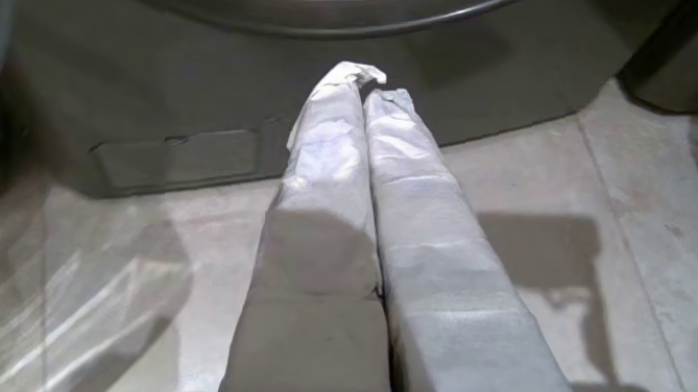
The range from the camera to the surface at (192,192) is 751 millimetres.
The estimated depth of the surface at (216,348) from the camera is 698 millimetres.
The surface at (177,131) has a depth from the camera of 603 millimetres.
